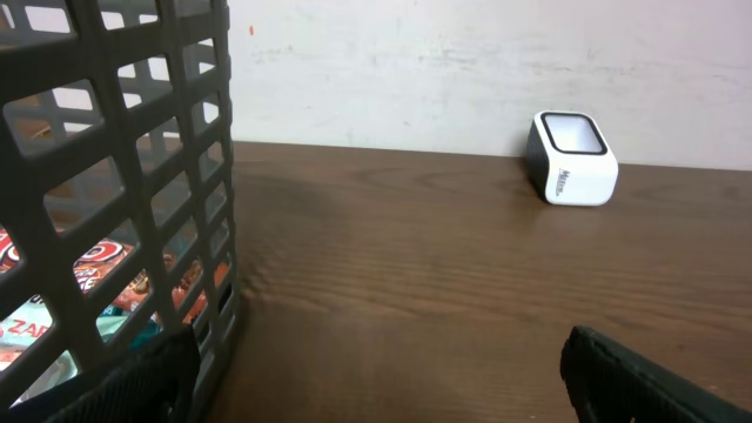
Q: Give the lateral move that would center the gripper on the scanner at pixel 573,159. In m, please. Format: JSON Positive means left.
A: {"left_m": -0.231}
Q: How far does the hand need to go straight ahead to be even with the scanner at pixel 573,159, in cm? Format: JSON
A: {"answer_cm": 36.2}
